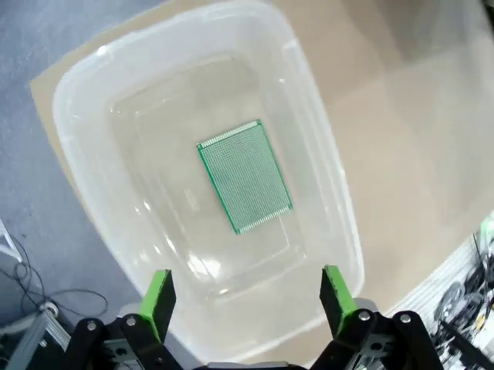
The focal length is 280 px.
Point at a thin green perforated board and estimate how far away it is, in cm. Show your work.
Pixel: (237, 157)
Edge pixels: (227, 132), (265, 220)
Size in the image = √((265 - 227)² + (220 - 132)²) = 96 px
True size ≈ 11.8 cm
Distance from the camera = focal length × true size / size in the image = 280 × 11.8 / 96 = 34.4 cm
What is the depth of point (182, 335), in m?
0.244
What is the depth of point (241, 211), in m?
0.337
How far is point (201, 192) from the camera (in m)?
0.323
